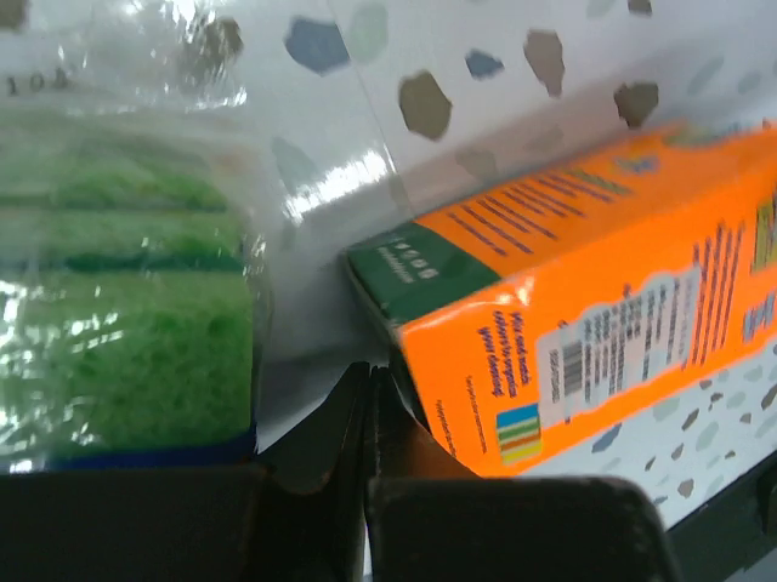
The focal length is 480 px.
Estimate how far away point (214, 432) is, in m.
0.089
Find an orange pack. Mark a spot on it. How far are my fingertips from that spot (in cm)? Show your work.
Where the fingertips would meet: at (369, 373), depth ≈ 14.8 cm
Orange pack: at (560, 300), depth ≈ 10.8 cm
Ahead = object depth − fingertip depth = 10.8 − 14.8 = -4.0 cm
Right of the fingertips ≈ 4.6 cm
Down from the fingertips ≈ -2.3 cm
Total distance = √(ahead² + right² + down²) = √((-4.0)² + 4.6² + (-2.3)²) = 6.5 cm
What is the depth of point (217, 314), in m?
0.086
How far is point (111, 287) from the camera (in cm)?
8.0
